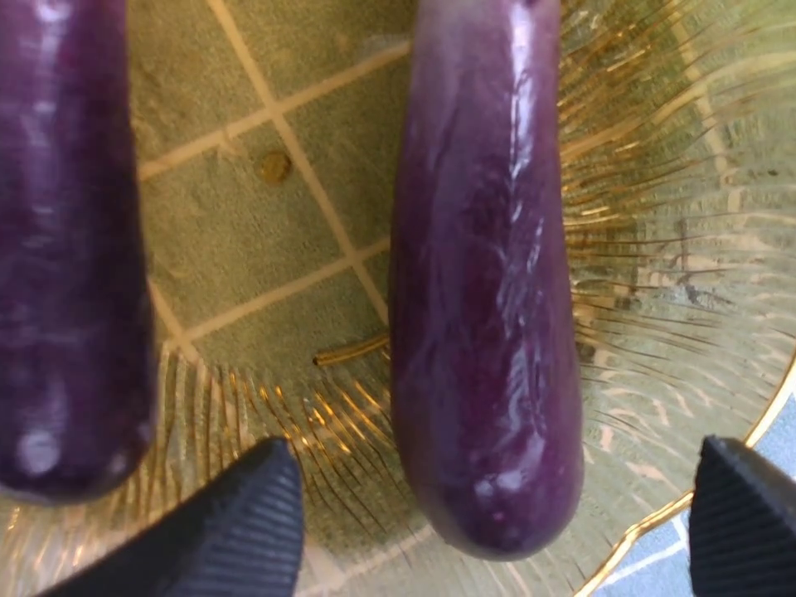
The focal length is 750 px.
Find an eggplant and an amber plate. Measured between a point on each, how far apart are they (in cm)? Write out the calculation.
Eggplant: pixel (482, 345), depth ≈ 14.7 cm
Amber plate: pixel (711, 81), depth ≈ 17.2 cm
Difference in the image plane ≈ 7.9 cm
Depth difference = 17.2 - 14.7 = 2.5 cm
Straight-line distance = √(difference in the image plane² + depth difference²) = √(7.9² + 2.5²) = 8.3 cm
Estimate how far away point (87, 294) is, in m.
0.140
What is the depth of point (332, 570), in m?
0.202
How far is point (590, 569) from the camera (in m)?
0.184
